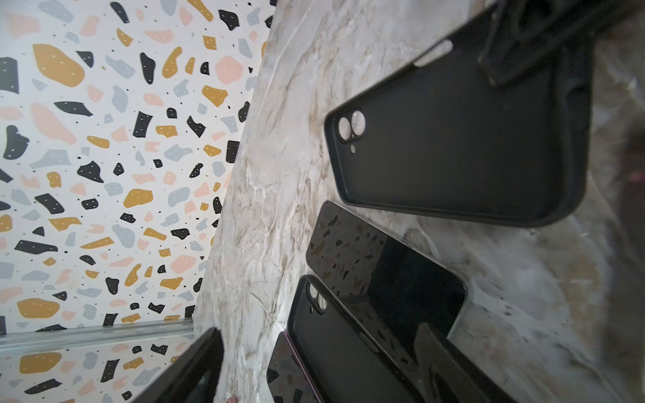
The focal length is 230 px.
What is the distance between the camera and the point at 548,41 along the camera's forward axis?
2.85 inches

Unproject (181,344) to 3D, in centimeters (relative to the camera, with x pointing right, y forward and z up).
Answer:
(-40.6, 67.2, -36.5)

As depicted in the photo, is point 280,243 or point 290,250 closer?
point 290,250

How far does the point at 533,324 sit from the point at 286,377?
22.5cm

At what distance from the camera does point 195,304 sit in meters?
0.72

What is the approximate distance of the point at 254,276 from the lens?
14.58 inches

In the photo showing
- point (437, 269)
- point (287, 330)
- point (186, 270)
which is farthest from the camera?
point (186, 270)

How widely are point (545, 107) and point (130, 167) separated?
66.9 cm

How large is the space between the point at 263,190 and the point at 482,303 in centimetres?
33.9

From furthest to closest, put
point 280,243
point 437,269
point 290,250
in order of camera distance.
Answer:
point 280,243 → point 290,250 → point 437,269

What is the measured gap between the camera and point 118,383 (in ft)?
1.76

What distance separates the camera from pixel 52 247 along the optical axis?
497 mm

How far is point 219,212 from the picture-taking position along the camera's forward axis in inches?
25.52

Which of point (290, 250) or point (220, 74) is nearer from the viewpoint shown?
point (290, 250)

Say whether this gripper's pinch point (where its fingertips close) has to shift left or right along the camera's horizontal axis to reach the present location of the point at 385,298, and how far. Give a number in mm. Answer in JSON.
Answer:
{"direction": "right", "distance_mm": 50}

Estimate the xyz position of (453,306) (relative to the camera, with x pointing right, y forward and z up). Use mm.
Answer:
(78, 130, -50)

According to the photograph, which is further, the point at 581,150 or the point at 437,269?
the point at 437,269

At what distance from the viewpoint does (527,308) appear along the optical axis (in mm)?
109

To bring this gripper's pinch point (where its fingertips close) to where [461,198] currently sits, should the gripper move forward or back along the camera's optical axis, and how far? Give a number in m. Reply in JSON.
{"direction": "forward", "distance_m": 0.018}

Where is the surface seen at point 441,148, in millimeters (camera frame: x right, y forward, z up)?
(64, 116, 31)

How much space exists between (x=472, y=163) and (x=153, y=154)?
628 millimetres

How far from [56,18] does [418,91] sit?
0.62m

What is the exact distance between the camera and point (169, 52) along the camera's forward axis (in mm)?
472

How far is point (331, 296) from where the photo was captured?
21.2 cm

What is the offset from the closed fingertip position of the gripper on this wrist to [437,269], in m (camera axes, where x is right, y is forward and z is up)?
(0.075, 0.046, 0.018)

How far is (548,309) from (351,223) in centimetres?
13.2

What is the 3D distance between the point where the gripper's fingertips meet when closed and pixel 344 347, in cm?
11.3
